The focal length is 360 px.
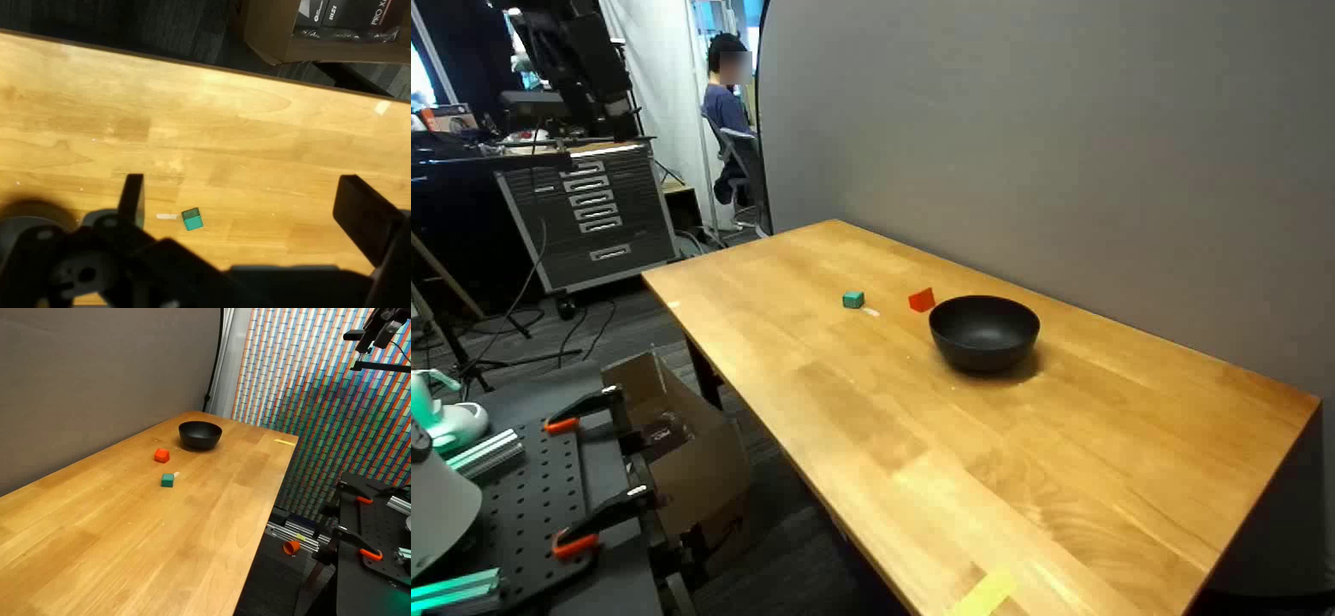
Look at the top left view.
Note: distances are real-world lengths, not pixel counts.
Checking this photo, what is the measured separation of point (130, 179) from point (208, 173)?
512 millimetres

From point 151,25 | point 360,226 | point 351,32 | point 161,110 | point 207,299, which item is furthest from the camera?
point 151,25

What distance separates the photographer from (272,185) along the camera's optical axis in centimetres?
70.3

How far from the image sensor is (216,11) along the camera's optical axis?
1243 mm

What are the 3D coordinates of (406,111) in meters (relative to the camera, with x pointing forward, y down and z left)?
(0.669, -0.075, -0.357)

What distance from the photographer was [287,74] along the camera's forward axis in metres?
1.428

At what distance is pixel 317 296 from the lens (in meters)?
0.088

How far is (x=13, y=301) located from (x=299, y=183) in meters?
0.678

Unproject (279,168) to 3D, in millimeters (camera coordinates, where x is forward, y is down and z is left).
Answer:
(682, 27, -137)

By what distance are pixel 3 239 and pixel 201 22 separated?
0.953 metres

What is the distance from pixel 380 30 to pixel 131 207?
1018mm

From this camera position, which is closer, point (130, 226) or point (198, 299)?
point (198, 299)

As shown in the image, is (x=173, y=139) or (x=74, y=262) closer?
(x=74, y=262)

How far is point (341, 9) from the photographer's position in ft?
2.978

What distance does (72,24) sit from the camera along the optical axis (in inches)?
45.87

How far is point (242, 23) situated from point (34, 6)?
0.663 meters

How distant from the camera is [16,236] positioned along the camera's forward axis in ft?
2.064

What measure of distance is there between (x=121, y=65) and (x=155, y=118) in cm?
10.1

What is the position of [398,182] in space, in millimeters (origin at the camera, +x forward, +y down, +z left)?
(767, 60, -395)

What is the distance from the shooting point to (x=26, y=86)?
50.6 cm

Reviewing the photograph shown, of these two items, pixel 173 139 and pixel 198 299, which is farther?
pixel 173 139

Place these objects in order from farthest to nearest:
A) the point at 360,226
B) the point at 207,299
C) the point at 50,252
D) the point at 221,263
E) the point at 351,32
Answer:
1. the point at 351,32
2. the point at 221,263
3. the point at 360,226
4. the point at 50,252
5. the point at 207,299

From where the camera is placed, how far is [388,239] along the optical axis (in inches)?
5.10
